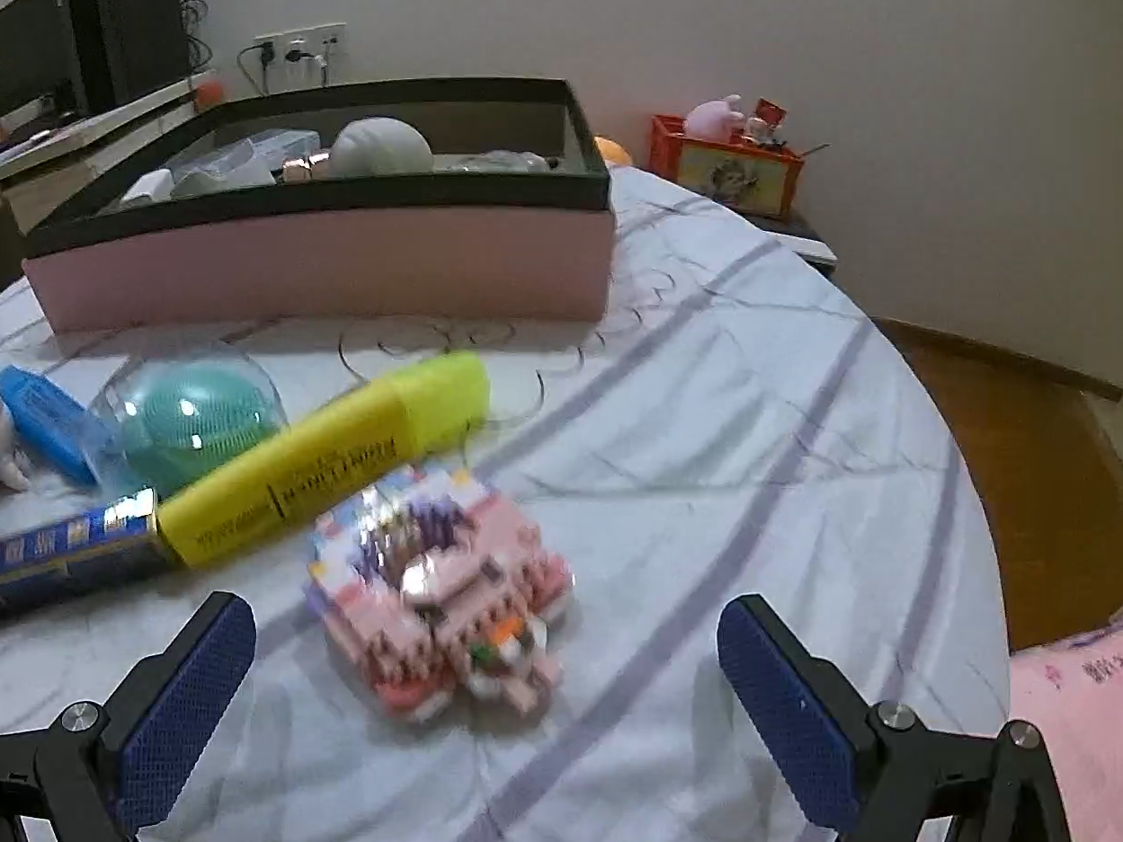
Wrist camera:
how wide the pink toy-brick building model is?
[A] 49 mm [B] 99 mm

[A]

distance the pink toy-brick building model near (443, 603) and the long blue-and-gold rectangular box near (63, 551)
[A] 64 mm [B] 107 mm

[B]

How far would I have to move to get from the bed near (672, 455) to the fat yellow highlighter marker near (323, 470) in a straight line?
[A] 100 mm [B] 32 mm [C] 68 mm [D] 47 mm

[A]

